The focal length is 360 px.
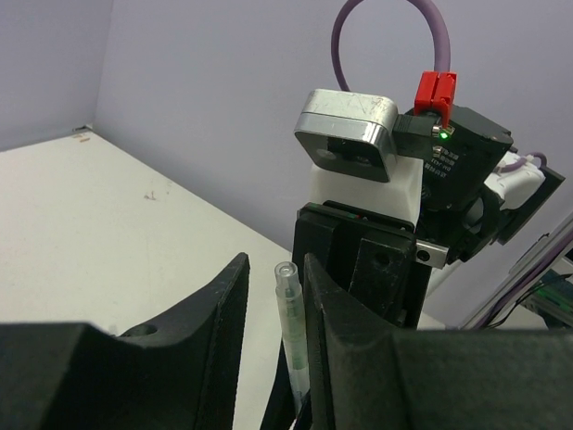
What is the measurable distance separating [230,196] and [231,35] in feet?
1.16

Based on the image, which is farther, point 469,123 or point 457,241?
point 457,241

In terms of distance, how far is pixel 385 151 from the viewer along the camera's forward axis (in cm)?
15.2

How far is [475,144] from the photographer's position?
206 mm

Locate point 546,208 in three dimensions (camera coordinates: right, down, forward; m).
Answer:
(0.482, -0.011, 0.655)

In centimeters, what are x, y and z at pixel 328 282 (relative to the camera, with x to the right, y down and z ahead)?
(1.3, 2.1, 11.2)

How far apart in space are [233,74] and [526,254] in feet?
2.29

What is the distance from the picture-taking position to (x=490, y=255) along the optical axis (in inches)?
28.59

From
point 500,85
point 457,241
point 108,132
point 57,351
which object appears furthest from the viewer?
point 108,132

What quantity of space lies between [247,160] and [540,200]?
22.57 inches

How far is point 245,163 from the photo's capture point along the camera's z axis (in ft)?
2.75

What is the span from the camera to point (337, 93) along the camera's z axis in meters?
0.15

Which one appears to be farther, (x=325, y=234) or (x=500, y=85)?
(x=500, y=85)

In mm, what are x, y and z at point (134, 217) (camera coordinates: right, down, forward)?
(-297, 4, 710)

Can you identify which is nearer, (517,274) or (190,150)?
(517,274)

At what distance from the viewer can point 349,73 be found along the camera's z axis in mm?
686

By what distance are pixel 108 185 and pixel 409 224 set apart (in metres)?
0.72

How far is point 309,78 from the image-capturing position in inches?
28.29

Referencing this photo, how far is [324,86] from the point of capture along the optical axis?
714 millimetres

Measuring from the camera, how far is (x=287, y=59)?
0.72 metres

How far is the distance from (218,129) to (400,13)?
0.44 meters

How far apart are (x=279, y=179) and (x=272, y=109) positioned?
0.15m

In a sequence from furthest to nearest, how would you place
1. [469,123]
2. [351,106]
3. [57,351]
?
[469,123]
[351,106]
[57,351]
